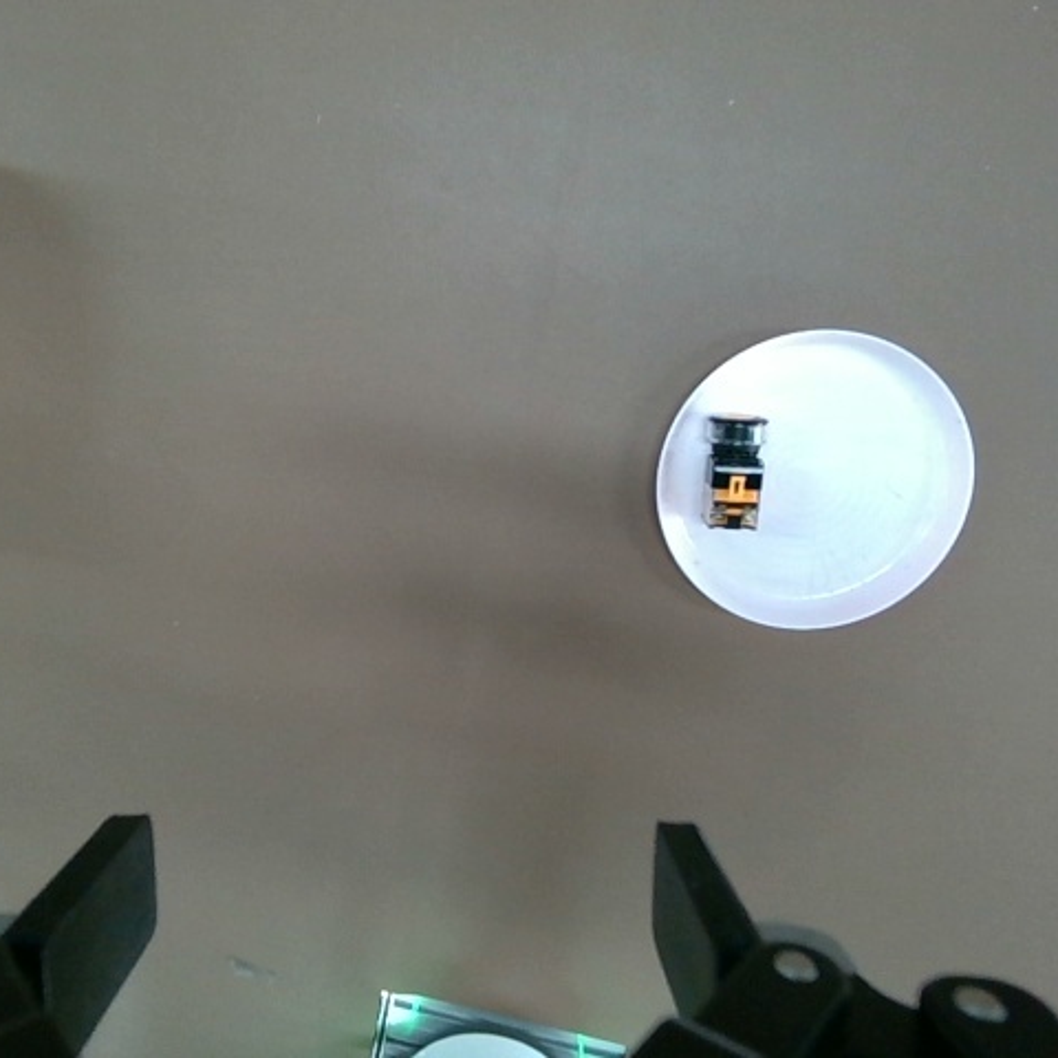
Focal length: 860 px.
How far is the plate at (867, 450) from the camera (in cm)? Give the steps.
Real span ≈ 18.7 cm
Edge pixels: (657, 479), (973, 479)
Apparent span = 973 - 657 = 316 px
Distance = focal length · real span / apparent span = 860 · 18.7 / 316 = 50.9 cm
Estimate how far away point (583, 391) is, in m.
0.536
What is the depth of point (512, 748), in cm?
60.9
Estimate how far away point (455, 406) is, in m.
0.549
